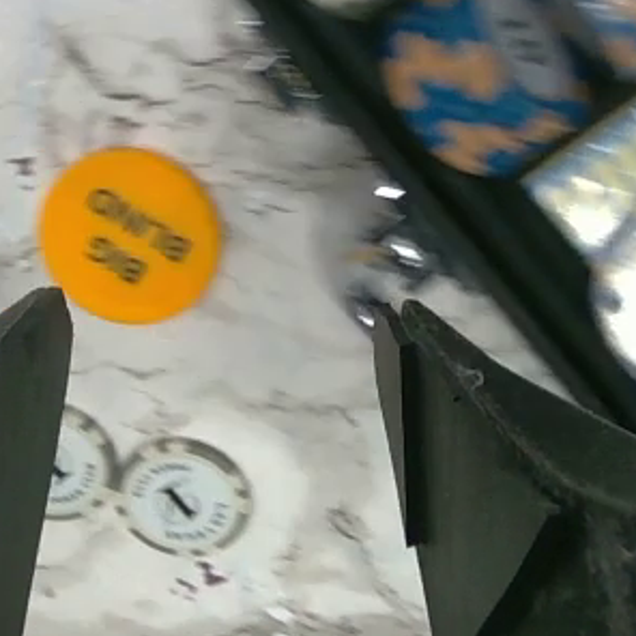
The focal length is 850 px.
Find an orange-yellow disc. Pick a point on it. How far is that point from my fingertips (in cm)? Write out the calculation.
Where the fingertips would meet: at (224, 320), depth ≈ 14.9 cm
Orange-yellow disc: at (129, 224), depth ≈ 22.2 cm
Ahead = object depth - fingertip depth = 22.2 - 14.9 = 7.3 cm
Right of the fingertips ≈ -2.8 cm
Down from the fingertips ≈ -1.6 cm
Total distance = √(ahead² + right² + down²) = √(7.3² + (-2.8)² + (-1.6)²) = 8.0 cm
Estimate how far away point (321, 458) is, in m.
0.241
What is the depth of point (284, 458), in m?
0.242
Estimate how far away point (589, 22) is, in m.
0.151
